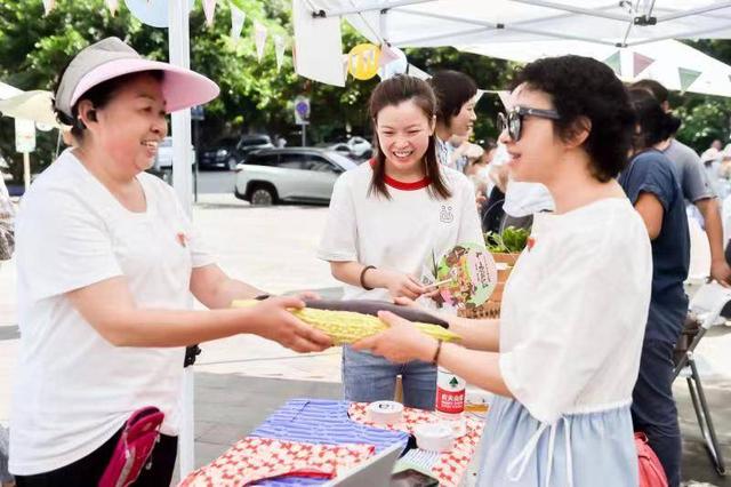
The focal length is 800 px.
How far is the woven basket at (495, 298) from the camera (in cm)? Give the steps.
Edge pixels: (498, 252), (476, 318)
Real size ≈ 26.8 cm
Apparent size = sqrt((498 - 476)^2 + (318 - 252)^2) = 70 px
Distance = focal length * real size / apparent size = 800 * 26.8 / 70 = 306.3 cm
